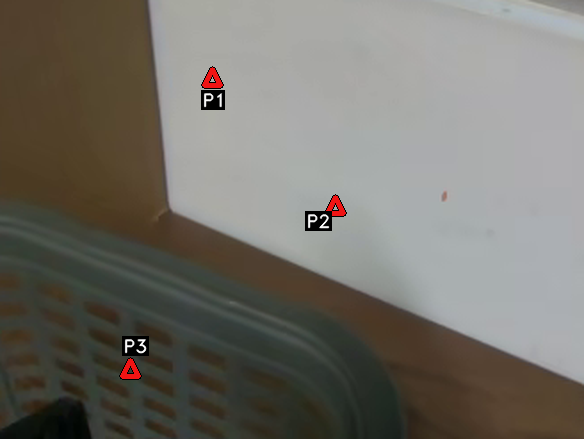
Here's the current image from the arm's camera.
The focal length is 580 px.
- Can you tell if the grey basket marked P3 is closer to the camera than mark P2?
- yes
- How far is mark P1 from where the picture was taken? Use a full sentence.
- The scene depth at mark P1 is 62.4 centimeters.
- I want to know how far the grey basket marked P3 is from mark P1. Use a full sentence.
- distance from the grey basket marked P3 to mark P1 is roughly 35.8 centimeters
